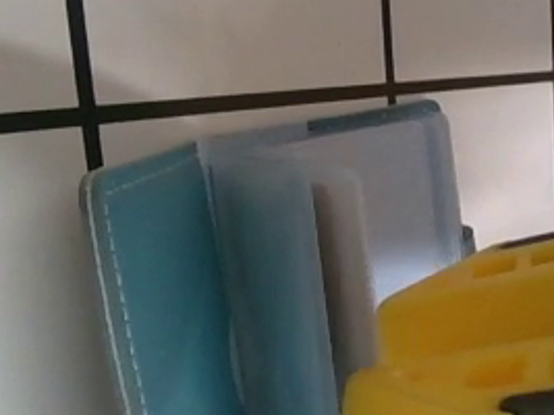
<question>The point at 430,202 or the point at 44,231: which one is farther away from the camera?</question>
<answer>point at 430,202</answer>
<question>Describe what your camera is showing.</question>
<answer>An open blue holder with stitched edges and clear plastic sleeves is on a white surface with dark grid lines, with yellow gripper parts at the lower right.</answer>
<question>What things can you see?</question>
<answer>Blue card holder, yellow gripper, white tiles</answer>
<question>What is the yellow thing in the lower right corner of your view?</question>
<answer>Part of your gripper</answer>
